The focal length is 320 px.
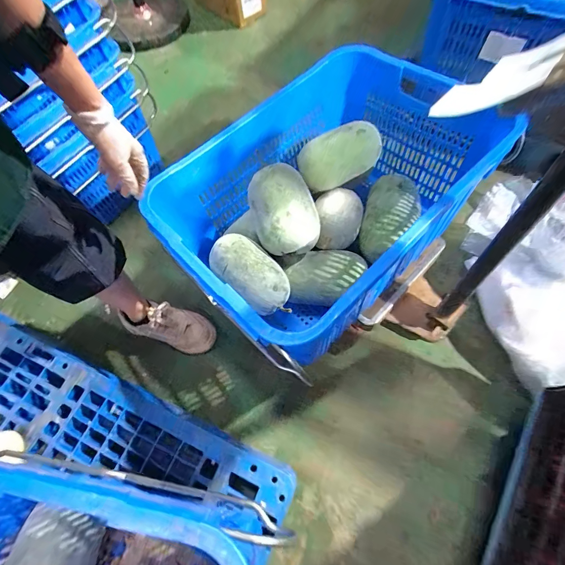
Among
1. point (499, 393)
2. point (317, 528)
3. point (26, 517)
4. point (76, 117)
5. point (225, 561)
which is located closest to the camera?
point (225, 561)

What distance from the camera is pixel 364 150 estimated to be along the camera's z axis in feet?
2.265

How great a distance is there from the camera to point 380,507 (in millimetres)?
645

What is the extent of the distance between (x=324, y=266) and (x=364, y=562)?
57.1cm

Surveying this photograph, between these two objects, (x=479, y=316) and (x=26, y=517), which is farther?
(x=479, y=316)

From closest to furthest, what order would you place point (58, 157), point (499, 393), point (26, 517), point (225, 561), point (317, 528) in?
point (225, 561), point (26, 517), point (317, 528), point (499, 393), point (58, 157)

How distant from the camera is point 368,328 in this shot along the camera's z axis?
29.70 inches

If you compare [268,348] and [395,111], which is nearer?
[268,348]

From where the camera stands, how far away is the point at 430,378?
2.466 feet

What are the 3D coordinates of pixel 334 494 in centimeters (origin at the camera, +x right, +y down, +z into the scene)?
(10.8, 43.7, 66.4)

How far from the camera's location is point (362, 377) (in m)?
0.749

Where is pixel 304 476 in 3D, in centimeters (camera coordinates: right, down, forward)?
(4.6, 41.0, 68.4)

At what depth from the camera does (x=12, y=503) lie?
0.477m

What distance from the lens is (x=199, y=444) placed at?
59.4 centimetres

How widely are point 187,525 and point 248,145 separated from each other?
2.054 feet

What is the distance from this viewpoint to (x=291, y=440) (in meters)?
0.719

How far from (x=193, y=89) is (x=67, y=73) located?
1.043m

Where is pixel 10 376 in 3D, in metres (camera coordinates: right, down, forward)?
(-0.576, 0.200, 0.684)

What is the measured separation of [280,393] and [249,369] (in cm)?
9.4

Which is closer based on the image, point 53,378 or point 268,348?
point 268,348

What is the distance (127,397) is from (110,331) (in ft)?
0.914

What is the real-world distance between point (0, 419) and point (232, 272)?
21.84 inches

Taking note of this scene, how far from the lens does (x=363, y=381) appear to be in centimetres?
74.7
